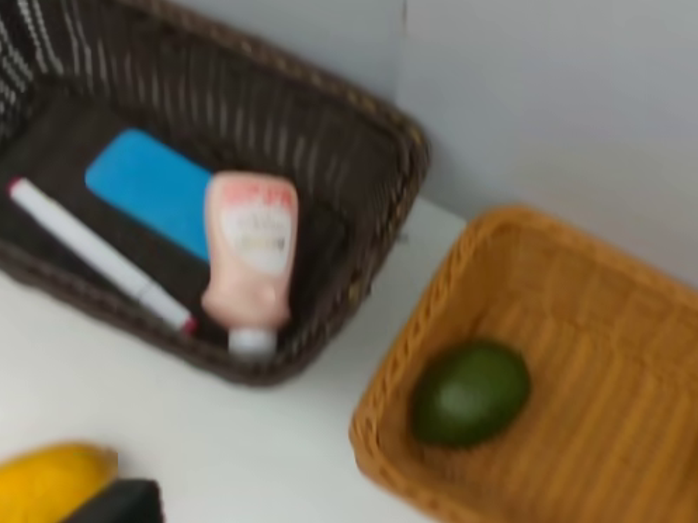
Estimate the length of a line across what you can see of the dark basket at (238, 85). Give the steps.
Real span ≈ 18.7 cm
Edge pixels: (90, 314), (226, 27)
Span in pixels = √((226 − 90)² + (314 − 27)²) = 318 px
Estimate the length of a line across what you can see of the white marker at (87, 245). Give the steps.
Real span ≈ 14.9 cm
Edge pixels: (12, 185), (192, 329)
Span in pixels = √((192 − 12)² + (329 − 185)²) = 231 px
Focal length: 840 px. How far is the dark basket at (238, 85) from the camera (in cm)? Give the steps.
Distance = focal length × real span ÷ span in pixels = 840 × 18.7 ÷ 318 = 49.4 cm
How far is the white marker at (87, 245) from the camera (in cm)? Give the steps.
Distance = focal length × real span ÷ span in pixels = 840 × 14.9 ÷ 231 = 54.2 cm
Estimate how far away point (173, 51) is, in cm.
52.8
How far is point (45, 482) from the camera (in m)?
0.44
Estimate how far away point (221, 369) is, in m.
0.47
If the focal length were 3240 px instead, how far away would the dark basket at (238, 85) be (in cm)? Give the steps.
Distance = focal length × real span ÷ span in pixels = 3240 × 18.7 ÷ 318 = 190.5 cm
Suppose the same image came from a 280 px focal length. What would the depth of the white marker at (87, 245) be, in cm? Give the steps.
Distance = focal length × real span ÷ span in pixels = 280 × 14.9 ÷ 231 = 18.1 cm
